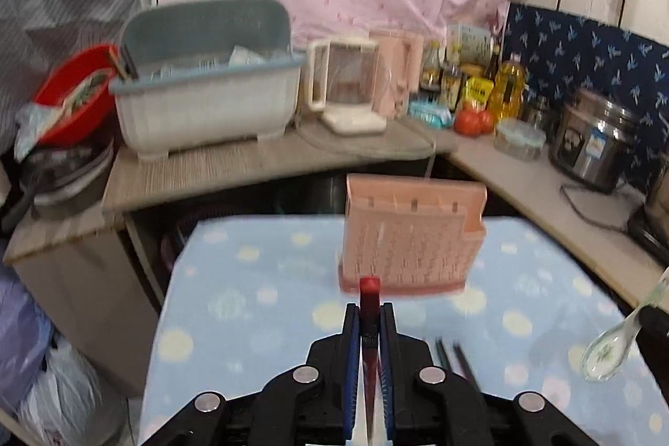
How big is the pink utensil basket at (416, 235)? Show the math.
True size ≈ 15.5 cm
Opposite edges: (409, 294), (417, 179)
Size in the image = √((417 − 409)² + (294 − 179)²) = 115 px
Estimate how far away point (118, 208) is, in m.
0.423
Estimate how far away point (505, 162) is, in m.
0.789
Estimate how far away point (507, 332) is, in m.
0.397
